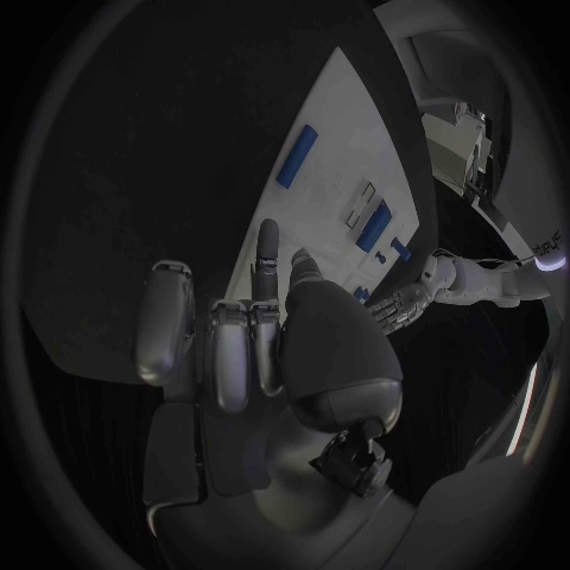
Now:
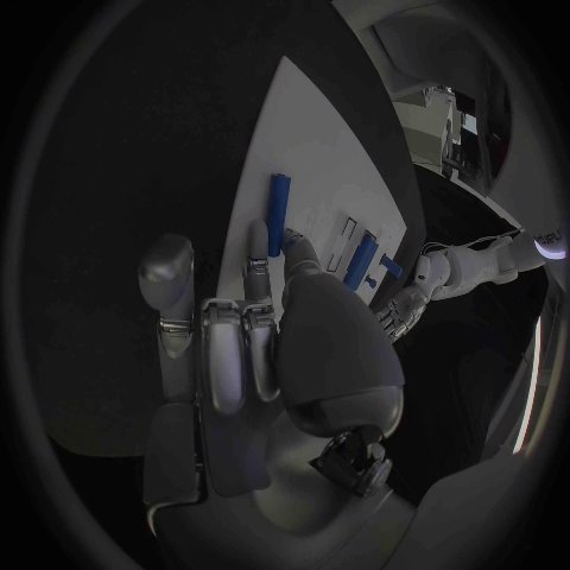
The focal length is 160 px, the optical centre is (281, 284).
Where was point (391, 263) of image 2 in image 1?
[402, 248]
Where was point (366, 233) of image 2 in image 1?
[382, 203]
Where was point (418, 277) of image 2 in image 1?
[424, 274]
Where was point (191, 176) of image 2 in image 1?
[260, 106]
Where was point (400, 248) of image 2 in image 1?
[412, 242]
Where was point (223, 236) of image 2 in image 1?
[273, 160]
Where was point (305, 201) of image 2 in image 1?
[337, 157]
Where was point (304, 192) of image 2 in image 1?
[337, 149]
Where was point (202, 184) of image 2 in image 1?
[266, 115]
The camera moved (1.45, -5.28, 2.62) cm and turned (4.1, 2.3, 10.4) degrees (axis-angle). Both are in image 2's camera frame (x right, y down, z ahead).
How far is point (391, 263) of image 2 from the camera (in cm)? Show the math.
In image 1: (402, 248)
Lens distortion: too large to triangulate
Estimated depth ≈ 25.6 cm
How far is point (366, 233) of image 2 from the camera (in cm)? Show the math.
In image 1: (382, 203)
Lens distortion: too large to triangulate
Estimated depth ≈ 18.1 cm
